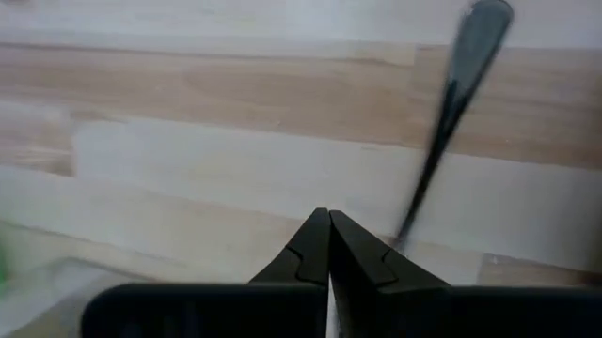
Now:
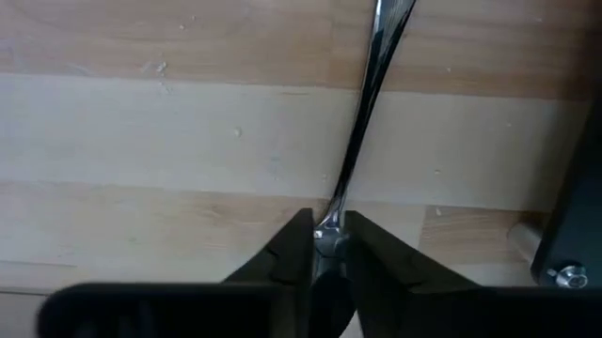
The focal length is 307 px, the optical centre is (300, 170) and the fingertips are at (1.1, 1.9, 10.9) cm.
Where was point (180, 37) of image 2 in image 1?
[290, 102]
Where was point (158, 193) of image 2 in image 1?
[256, 215]
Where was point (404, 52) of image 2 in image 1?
[467, 124]
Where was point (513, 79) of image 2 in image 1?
[571, 151]
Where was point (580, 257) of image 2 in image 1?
out of view
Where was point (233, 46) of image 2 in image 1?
[329, 111]
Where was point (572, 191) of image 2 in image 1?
out of view
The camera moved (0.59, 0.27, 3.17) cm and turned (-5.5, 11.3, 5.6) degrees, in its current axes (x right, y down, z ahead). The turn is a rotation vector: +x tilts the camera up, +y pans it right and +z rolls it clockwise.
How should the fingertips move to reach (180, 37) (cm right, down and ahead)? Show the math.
Same point in image 1: (290, 102)
Lens distortion: small
Without the rotation = (290, 102) rotated by (5.5, -11.3, -5.6) degrees = (219, 72)
Disparity in x = 219 - 180 = 39 px
Pixels from centre = 219 - 300 = -81 px
Depth = (focal length * move right - pixels from centre * move ahead) / disparity = (307 * 0.59 - (-81) * 3.17) / 39 = (181.13 - (-256.77)) / 39 = 437.9 / 39 = 11.2 cm
Right of the camera = (x - centre x) * depth / focal length = (180 - 300) * 11.2 / 307 = -4.4 cm
Down from the camera = (y - centre y) * depth / focal length = (37 - 170) * 11.2 / 307 = -4.9 cm
Offset = (right, down, depth) - fingertips = (-4.4, -4.9, 11.2) - (1.1, 1.9, 10.9) = (-5.5, -6.8, 0.3) cm
Would the fingertips close on that exact spot? no
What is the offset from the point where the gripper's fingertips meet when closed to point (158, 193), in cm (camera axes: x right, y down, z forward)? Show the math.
Same point in image 1: (256, 215)
Lens distortion: small
Without the rotation = (256, 215) rotated by (5.5, -11.3, -5.6) degrees = (196, 194)
Disparity in x = 196 - 158 = 38 px
Pixels from centre = 196 - 300 = -104 px
Depth = (focal length * move right - pixels from centre * move ahead) / disparity = (307 * 0.59 - (-104) * 3.17) / 38 = (181.13 - (-329.68)) / 38 = 510.81 / 38 = 13.4 cm
Right of the camera = (x - centre x) * depth / focal length = (158 - 300) * 13.4 / 307 = -6.2 cm
Down from the camera = (y - centre y) * depth / focal length = (193 - 170) * 13.4 / 307 = 1.0 cm
Offset = (right, down, depth) - fingertips = (-6.2, 1.0, 13.4) - (1.1, 1.9, 10.9) = (-7.3, -0.9, 2.5) cm
Would the fingertips close on that exact spot? no
